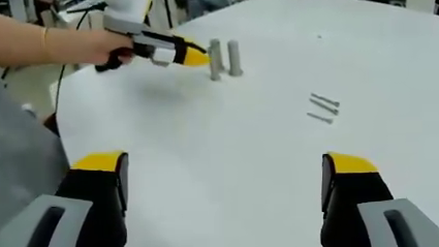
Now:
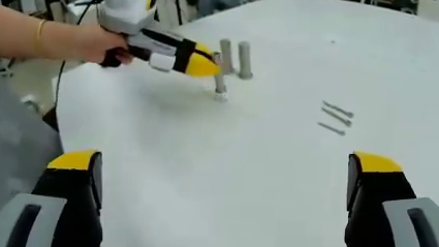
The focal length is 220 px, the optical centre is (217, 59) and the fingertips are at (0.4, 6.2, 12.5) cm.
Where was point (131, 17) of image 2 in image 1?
[135, 18]
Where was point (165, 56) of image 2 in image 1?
[167, 50]
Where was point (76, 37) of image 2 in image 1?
[82, 40]
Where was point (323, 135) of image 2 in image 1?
[312, 125]
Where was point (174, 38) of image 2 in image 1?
[171, 37]
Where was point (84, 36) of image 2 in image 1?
[89, 39]
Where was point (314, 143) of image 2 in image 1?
[303, 132]
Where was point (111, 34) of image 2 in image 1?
[116, 35]
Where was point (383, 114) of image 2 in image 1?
[369, 102]
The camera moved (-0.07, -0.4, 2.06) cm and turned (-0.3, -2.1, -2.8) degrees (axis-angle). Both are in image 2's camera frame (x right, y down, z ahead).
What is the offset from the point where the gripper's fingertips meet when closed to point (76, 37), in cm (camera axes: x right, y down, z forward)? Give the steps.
In image 1: (82, 40)
Lens distortion: too large to triangulate
Estimated depth ≈ 25.5 cm
Right of the camera ≈ -19.3 cm
Down from the camera ≈ -3.0 cm
From the fingertips = (right, down, depth) - fingertips = (-19.3, -3.0, 25.5) - (0.4, 6.2, 12.5) = (-19.7, -9.2, 13.0) cm
Would the fingertips close on that exact spot? no
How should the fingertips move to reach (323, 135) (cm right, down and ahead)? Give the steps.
In image 1: (312, 125)
Lens distortion: too large to triangulate
Estimated depth ≈ 24.1 cm
Right of the camera ≈ 13.2 cm
Down from the camera ≈ 9.5 cm
From the fingertips = (right, down, depth) - fingertips = (13.2, 9.5, 24.1) - (0.4, 6.2, 12.5) = (12.8, 3.3, 11.6) cm
Would the fingertips close on that exact spot? no
